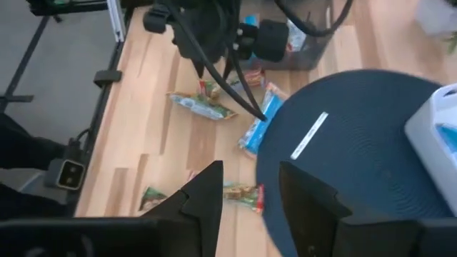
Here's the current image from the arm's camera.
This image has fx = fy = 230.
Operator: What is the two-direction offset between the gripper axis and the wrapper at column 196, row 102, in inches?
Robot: left: 2.8 inches, then down: 1.8 inches
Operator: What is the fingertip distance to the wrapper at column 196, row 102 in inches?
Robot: 12.7 inches
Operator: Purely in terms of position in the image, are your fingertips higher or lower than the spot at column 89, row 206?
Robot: higher
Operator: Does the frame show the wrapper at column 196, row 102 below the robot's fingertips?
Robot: no
